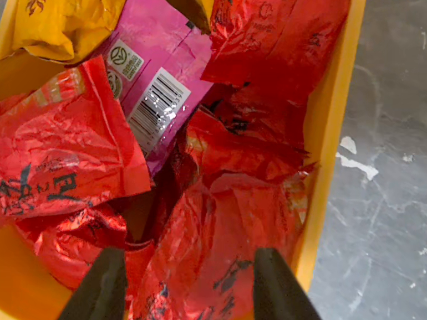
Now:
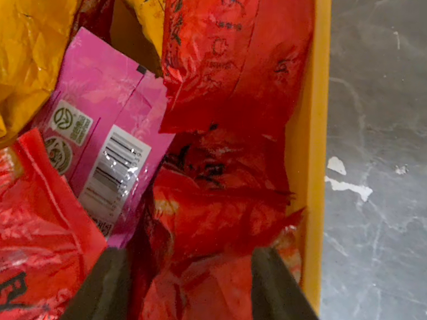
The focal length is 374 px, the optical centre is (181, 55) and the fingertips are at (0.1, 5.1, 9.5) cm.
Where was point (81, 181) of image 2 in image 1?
[127, 111]
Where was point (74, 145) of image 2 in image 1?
[125, 79]
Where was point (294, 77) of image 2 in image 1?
[324, 51]
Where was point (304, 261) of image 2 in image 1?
[310, 208]
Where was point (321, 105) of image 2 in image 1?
[344, 83]
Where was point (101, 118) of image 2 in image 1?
[151, 60]
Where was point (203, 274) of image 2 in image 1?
[227, 191]
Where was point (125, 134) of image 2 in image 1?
[170, 77]
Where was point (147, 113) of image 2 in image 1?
[191, 62]
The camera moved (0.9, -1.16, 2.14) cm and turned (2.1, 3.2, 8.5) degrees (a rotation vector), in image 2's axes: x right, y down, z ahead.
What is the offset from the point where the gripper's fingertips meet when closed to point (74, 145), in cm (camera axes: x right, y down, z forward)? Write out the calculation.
Match in image 1: (125, 79)
Lens distortion: small, but non-square pixels can throw off triangulation
Estimated depth ≈ 14.3 cm
Right of the camera ≈ -4.1 cm
Down from the camera ≈ 3.2 cm
From the fingertips = (right, down, depth) - fingertips = (-4.1, 3.2, 14.3) - (0.1, 5.1, 9.5) = (-4.2, -1.9, 4.8) cm
Between the fingers? no
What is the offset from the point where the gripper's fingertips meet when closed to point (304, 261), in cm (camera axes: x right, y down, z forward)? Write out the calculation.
Match in image 1: (310, 208)
Lens distortion: small
With the camera's turn undone = (310, 208) rotated by (-2.1, -3.2, -8.5) degrees = (311, 202)
Disparity in y = 202 - 261 = -59 px
Pixels from centre = 202 - 55 = 147 px
Depth = (focal length × move down - pixels from centre × move ahead) / disparity = (374 × (-1.16) - 147 × 2.14) / (-59) = (-433.84 - 314.58) / (-59) = -748.42 / (-59) = 12.7 cm
Right of the camera ≈ 4.2 cm
Down from the camera ≈ 6.5 cm
From the fingertips = (right, down, depth) - fingertips = (4.2, 6.5, 12.7) - (0.1, 5.1, 9.5) = (4.1, 1.4, 3.2) cm
Between the fingers? no
